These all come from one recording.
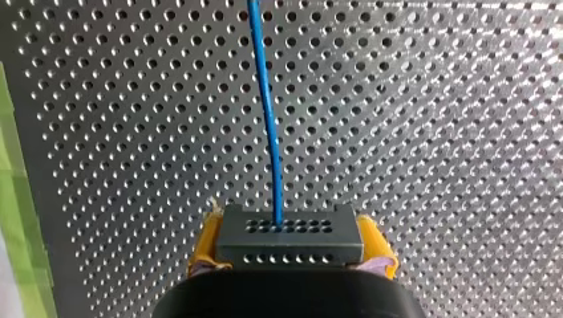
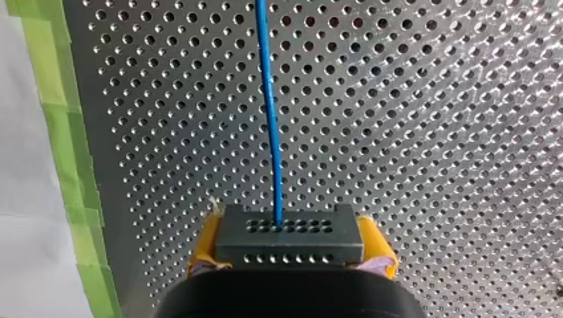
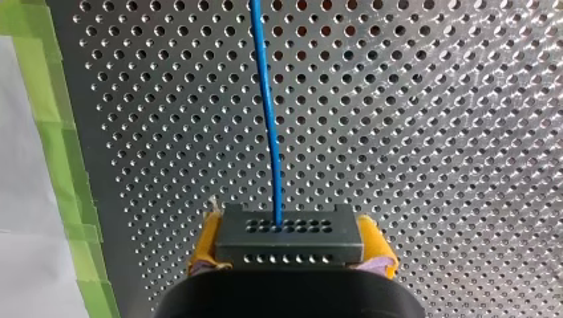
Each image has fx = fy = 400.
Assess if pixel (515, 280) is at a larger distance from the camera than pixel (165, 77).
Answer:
yes
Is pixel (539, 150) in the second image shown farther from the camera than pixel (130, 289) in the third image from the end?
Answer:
no
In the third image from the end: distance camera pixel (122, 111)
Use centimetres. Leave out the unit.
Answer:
36.8
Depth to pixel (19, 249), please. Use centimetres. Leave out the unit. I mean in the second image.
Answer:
51.4
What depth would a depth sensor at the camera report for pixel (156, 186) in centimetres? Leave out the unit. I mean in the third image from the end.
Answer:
40.2
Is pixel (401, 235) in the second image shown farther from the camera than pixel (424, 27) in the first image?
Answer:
yes
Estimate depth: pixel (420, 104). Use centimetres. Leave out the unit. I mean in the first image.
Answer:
36.2
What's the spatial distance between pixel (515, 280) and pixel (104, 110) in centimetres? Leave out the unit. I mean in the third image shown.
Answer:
48.1
